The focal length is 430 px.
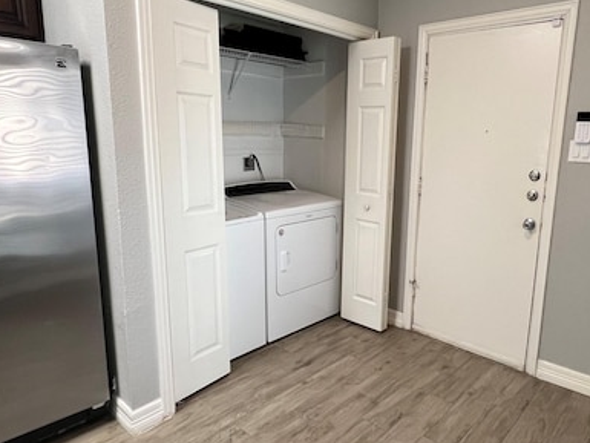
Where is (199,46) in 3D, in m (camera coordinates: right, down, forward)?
(-0.42, -0.81, 2.04)

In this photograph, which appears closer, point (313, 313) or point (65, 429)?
point (65, 429)

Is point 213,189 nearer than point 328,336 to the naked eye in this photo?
Yes

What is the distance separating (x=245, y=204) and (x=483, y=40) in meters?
1.72

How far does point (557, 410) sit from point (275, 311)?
5.50ft

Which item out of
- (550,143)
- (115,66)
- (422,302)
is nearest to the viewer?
(115,66)

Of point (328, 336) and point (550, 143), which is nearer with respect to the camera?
point (550, 143)

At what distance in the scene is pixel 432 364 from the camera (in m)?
2.52

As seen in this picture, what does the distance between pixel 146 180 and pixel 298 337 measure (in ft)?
4.99

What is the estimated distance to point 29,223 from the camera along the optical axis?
1.79 meters

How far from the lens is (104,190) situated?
1958mm

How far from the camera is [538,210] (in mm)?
2201

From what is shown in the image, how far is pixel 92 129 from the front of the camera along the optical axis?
6.41 ft

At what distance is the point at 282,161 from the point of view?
361cm

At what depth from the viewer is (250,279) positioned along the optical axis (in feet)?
8.55

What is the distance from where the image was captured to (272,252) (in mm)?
2671

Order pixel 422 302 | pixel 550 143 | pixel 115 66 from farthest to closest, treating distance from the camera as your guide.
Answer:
pixel 422 302
pixel 550 143
pixel 115 66

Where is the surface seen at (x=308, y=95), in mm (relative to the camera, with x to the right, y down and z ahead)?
(129, -970, 3307)

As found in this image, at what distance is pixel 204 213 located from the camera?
2.19 metres

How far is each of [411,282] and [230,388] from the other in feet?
4.42

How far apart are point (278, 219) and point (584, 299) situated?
1.77 metres

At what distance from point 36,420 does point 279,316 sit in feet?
4.36

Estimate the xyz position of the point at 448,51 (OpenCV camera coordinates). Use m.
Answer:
(0.93, -1.03, 2.47)
